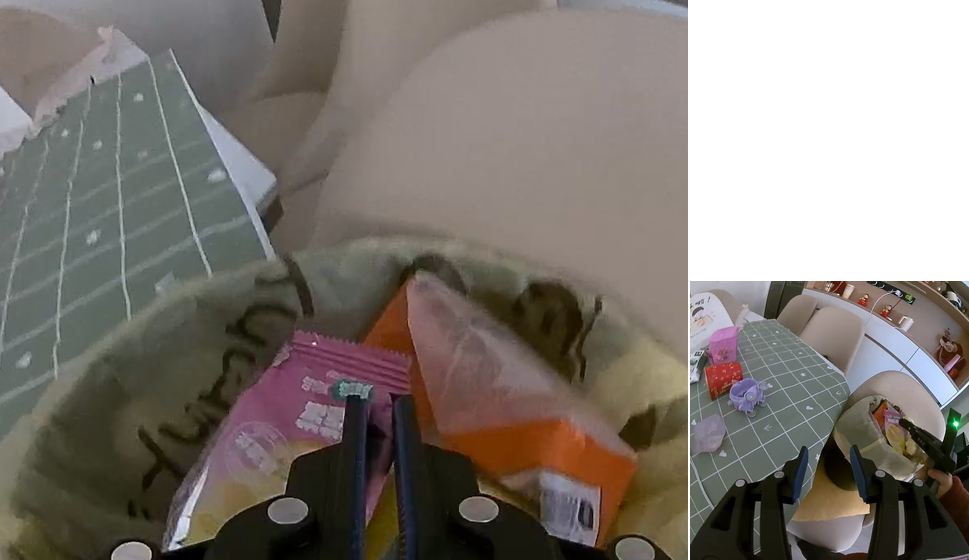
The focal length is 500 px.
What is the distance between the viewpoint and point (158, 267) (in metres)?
0.28

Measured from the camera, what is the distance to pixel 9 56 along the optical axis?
65.5 centimetres

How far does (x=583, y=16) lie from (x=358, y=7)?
0.77 m

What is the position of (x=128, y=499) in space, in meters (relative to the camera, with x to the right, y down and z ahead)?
(-0.078, 0.077, 0.155)

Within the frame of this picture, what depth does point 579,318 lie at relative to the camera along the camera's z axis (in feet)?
0.55

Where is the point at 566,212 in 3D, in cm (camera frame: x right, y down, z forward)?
(7.9, -2.4, 16.5)

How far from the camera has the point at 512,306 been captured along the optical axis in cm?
18.2

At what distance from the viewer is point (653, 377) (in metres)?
0.14

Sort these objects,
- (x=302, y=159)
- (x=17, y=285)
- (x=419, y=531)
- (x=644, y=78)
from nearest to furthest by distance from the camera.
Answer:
(x=419, y=531)
(x=644, y=78)
(x=17, y=285)
(x=302, y=159)

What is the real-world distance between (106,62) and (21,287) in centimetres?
65.7

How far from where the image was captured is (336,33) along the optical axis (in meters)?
1.01

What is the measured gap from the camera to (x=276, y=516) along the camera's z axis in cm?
7.5

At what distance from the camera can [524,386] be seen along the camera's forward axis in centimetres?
13.3

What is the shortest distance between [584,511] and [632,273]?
0.275 feet

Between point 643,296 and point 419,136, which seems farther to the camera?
point 419,136

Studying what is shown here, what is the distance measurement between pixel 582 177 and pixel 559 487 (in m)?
0.10

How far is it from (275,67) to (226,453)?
131.8 cm

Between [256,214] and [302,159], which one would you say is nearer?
[256,214]

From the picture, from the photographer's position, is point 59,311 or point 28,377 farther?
point 59,311

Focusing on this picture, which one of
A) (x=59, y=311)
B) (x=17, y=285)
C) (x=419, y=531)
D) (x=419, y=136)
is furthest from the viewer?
(x=17, y=285)

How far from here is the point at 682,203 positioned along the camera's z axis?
5.30 inches

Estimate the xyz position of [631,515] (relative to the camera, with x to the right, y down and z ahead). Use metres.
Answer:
(0.083, 0.069, 0.119)

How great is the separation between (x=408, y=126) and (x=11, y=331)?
0.874 ft
